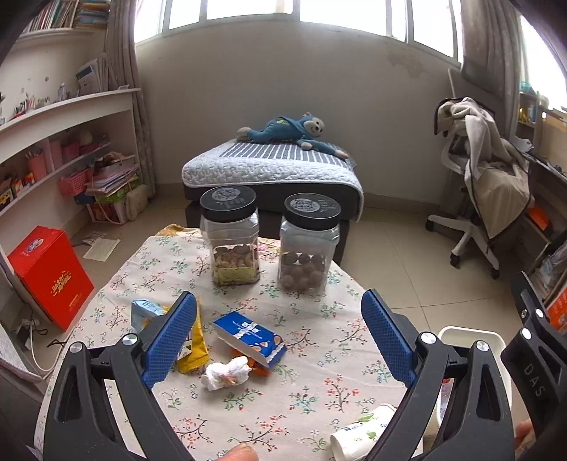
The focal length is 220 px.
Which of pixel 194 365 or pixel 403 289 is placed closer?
pixel 194 365

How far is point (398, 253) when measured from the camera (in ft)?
2.97

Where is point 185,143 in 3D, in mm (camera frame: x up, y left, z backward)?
(534, 548, -1117)

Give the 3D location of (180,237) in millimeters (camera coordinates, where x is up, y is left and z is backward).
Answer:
(-6, 240, -492)

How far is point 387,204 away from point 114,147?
1.75 meters

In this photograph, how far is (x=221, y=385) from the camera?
0.747 ft

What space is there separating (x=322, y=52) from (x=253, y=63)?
1.168 feet

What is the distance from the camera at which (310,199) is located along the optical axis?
363 mm

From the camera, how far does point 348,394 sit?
0.770ft

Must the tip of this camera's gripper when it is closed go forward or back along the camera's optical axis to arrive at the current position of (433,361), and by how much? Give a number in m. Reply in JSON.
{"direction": "back", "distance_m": 0.077}

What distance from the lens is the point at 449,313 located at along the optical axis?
0.61m

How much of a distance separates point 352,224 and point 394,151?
0.51 m

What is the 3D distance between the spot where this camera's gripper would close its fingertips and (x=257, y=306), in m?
0.25

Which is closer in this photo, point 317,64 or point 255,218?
point 255,218

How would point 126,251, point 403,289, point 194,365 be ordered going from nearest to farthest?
point 194,365 < point 403,289 < point 126,251

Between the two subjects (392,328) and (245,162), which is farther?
(245,162)

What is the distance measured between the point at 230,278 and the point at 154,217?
3.092 feet

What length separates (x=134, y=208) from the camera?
1.04 m

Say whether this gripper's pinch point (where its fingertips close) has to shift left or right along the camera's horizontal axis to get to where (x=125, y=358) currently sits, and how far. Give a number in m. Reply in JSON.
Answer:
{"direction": "left", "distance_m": 0.055}

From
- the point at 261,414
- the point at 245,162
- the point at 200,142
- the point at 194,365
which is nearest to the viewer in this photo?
the point at 261,414

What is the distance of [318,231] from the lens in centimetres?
31.9

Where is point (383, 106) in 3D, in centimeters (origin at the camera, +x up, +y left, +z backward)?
(68.6, -56.0, -92.6)

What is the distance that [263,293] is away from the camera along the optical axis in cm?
38.7

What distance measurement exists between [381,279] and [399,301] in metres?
0.12

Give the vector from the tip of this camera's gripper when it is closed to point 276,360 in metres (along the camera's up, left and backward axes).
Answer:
(-0.140, 0.004, -0.138)

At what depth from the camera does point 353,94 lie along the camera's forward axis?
3.005 ft

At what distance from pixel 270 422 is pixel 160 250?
424mm
